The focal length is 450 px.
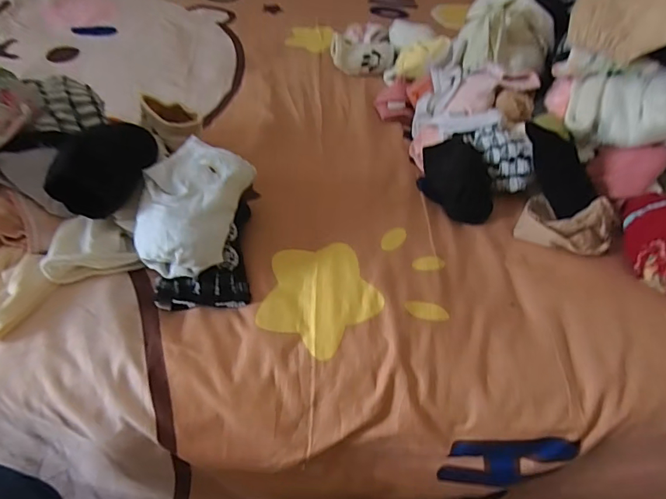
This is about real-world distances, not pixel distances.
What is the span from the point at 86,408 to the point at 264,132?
359 mm

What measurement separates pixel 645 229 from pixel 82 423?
517 millimetres

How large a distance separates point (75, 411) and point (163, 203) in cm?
17.3

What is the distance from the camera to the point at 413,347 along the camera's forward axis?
37.4 cm

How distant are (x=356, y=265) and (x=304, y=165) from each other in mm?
166

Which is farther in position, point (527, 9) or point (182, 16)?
point (182, 16)

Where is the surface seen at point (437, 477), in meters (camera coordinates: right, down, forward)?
(0.096, 0.210, 0.416)

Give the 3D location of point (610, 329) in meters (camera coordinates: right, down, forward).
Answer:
(0.243, 0.070, 0.395)

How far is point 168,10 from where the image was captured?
81.1 centimetres

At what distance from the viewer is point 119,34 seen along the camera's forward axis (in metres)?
0.728

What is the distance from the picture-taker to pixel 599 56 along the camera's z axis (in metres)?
0.491

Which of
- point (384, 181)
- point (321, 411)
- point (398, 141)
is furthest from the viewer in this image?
point (398, 141)

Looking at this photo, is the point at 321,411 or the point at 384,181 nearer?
the point at 321,411

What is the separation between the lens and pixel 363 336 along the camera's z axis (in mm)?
375

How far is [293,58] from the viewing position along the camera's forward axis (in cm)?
73.2

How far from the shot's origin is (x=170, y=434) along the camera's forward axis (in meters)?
0.355

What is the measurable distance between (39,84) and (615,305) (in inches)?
22.47

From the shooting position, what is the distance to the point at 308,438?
0.364 meters

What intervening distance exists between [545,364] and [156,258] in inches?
13.10

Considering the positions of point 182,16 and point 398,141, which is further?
point 182,16

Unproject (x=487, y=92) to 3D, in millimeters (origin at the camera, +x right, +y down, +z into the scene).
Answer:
(181, -185, 530)

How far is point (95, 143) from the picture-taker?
1.193ft

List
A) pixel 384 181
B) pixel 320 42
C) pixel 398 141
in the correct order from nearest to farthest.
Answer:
pixel 384 181 < pixel 398 141 < pixel 320 42
